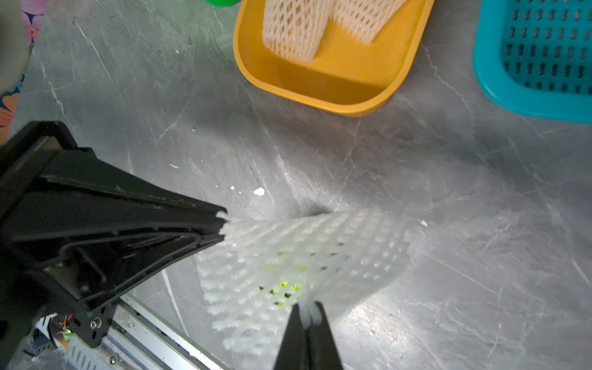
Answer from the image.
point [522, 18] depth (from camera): 21.5 centimetres.
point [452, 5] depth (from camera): 23.6 centimetres.
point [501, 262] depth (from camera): 22.4 centimetres.
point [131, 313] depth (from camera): 35.3 centimetres.
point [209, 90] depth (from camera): 32.1 centimetres.
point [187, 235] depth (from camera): 13.2 centimetres.
